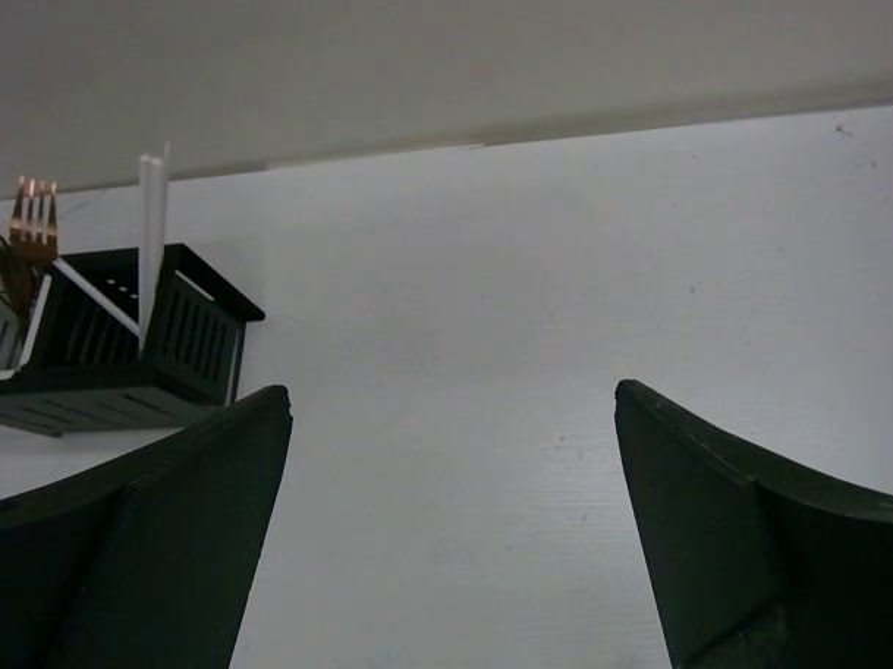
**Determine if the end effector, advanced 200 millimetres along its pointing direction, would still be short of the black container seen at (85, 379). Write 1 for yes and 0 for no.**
0

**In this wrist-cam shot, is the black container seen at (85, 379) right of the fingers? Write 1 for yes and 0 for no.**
0

